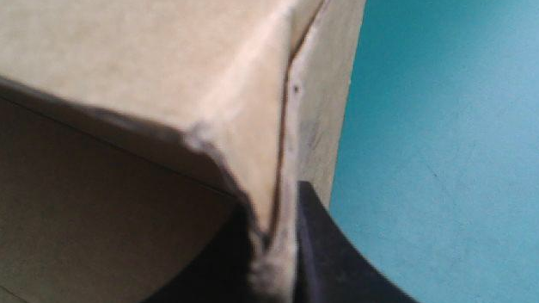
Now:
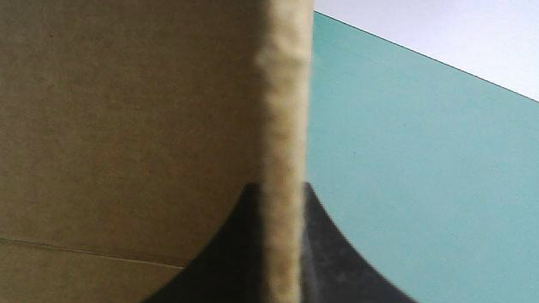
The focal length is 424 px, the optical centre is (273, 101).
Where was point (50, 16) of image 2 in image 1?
out of view
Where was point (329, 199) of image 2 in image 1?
out of view
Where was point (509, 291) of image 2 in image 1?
out of view
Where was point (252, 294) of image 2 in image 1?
on the gripper
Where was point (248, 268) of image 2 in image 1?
on the gripper
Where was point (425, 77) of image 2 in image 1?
out of view
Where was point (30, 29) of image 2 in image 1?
out of view
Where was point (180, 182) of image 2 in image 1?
out of view
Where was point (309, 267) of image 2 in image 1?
on the gripper
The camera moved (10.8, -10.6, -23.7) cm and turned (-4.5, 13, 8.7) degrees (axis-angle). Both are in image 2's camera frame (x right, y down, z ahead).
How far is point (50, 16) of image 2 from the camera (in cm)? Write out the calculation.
Match in image 1: out of view, so can't triangulate
Depth by eye ≈ 15.1 cm
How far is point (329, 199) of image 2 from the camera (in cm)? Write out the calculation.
Match in image 1: out of view, so can't triangulate
Depth by eye ≈ 52.7 cm
